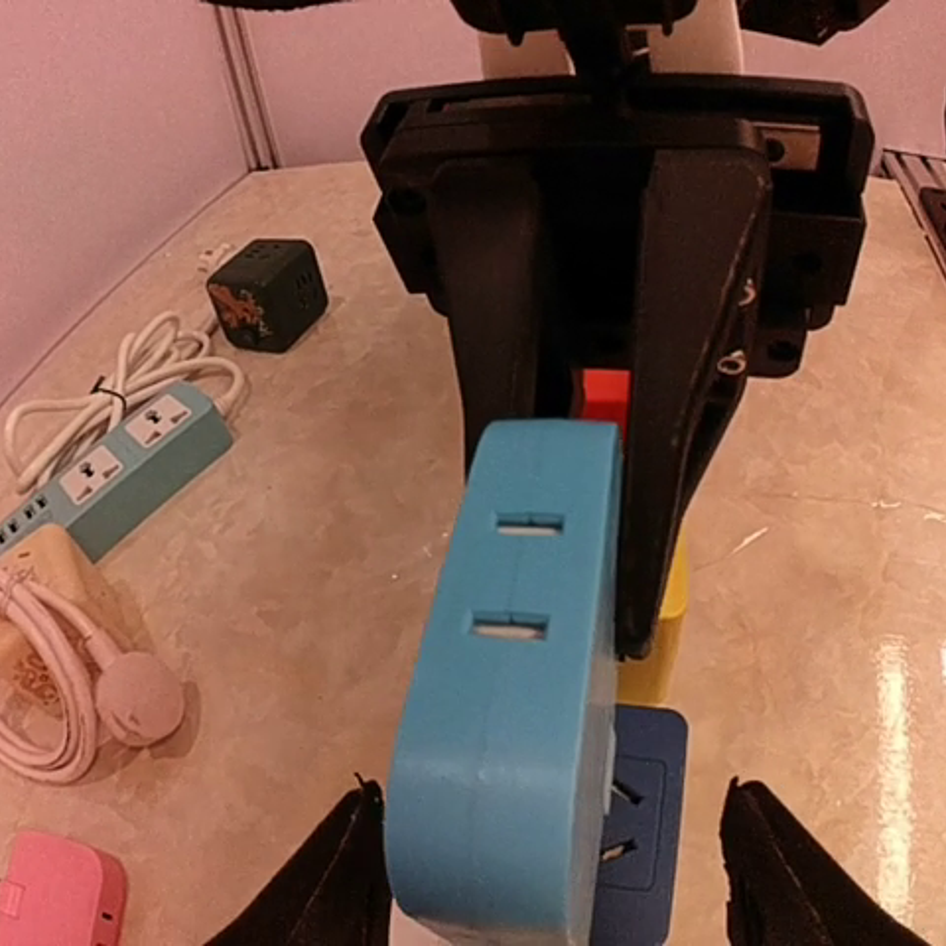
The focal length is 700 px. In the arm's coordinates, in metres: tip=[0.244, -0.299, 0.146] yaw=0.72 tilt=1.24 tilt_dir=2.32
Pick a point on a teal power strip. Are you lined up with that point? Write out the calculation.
Teal power strip: pixel (174, 438)
Where the gripper would land if lowered straight down: (554, 818)
Gap right in the picture ≈ -0.209 m
Gap up in the picture ≈ 0.226 m
Picture right, in the arm's axes = (cos(yaw), sin(yaw)) = (cos(0.72), sin(0.72)) = (0.752, 0.659)
Picture up, in the arm's axes = (-sin(yaw), cos(yaw)) = (-0.659, 0.752)
Move = gap right × picture right + gap up × picture up = -0.209 × (0.752, 0.659) + 0.226 × (-0.659, 0.752) = (-0.306, 0.032) m
New position = tip + move = (0.244, -0.299) + (-0.306, 0.032) = (-0.062, -0.267) m
Distance to move = √((-0.306)² + 0.032²) = 0.308 m
Lined up (within 0.02 m)? 0.308 ≥ 0.02, so no
